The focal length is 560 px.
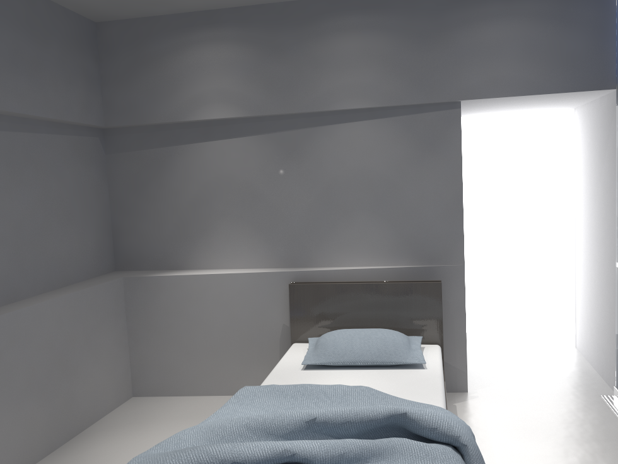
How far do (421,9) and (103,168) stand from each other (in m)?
2.57

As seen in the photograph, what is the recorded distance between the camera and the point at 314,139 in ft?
13.0

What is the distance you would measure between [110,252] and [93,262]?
0.76ft

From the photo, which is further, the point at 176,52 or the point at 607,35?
the point at 176,52

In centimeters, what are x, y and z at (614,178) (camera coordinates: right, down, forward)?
(199, -35, 365)

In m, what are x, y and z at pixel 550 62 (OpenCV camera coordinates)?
(1.54, -1.08, 3.58)

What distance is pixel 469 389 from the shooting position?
13.0ft

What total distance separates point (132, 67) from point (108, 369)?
215cm

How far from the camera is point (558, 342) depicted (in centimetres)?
492

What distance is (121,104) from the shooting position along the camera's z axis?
162 inches

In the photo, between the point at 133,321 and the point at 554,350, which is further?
the point at 554,350

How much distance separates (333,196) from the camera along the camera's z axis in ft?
13.0

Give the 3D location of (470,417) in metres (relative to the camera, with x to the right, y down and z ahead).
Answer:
(1.01, 1.16, 3.50)

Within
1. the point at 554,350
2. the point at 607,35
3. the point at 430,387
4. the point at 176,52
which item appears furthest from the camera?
the point at 554,350

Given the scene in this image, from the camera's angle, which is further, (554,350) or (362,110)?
(554,350)

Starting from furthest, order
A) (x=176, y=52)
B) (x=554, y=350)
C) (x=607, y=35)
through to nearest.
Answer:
(x=554, y=350) → (x=176, y=52) → (x=607, y=35)

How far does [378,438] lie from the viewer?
2.29 metres

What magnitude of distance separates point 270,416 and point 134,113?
104 inches

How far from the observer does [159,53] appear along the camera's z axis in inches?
158

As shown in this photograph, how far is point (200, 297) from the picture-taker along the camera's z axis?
402 cm

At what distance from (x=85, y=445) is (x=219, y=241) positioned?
1609 millimetres

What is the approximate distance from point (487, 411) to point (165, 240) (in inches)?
101

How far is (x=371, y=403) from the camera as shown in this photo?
105 inches
